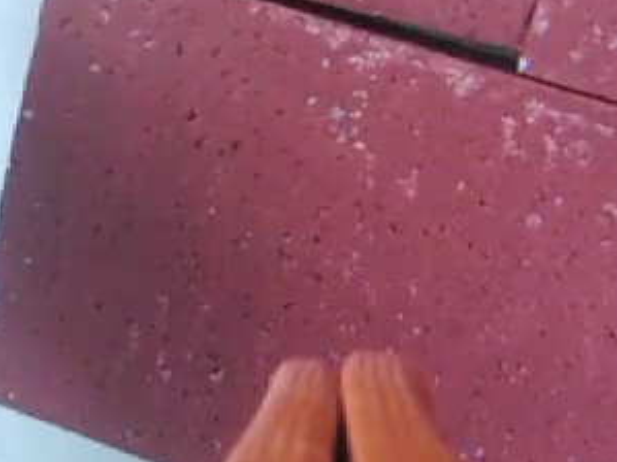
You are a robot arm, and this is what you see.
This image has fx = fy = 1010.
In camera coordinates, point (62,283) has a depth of 10.3 in.
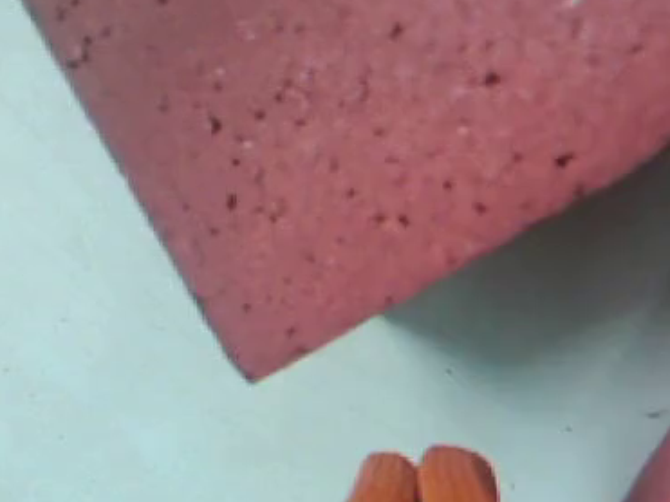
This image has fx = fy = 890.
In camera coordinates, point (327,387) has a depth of 7.3 in.
